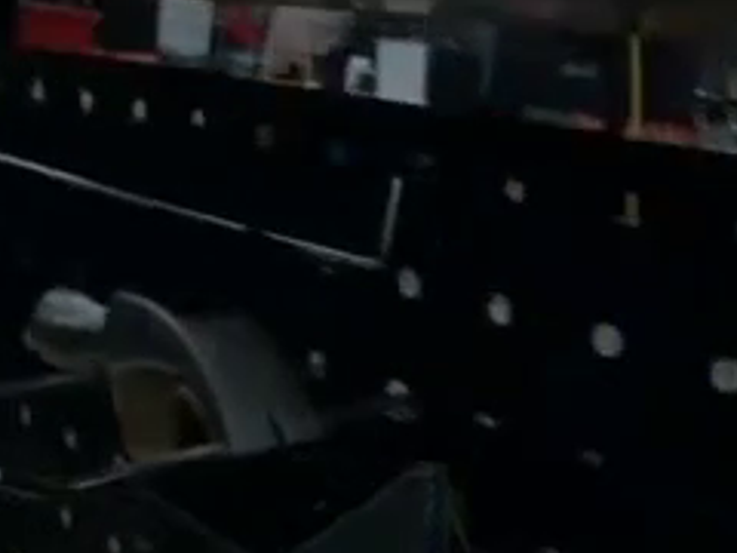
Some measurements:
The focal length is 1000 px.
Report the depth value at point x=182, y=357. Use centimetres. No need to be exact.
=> About 23 cm
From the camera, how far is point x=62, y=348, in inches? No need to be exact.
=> About 11 in
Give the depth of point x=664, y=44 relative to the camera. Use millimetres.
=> About 225 mm
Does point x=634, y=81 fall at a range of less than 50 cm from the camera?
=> Yep
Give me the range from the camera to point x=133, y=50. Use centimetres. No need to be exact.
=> About 36 cm
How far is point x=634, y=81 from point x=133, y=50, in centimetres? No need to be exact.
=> About 19 cm
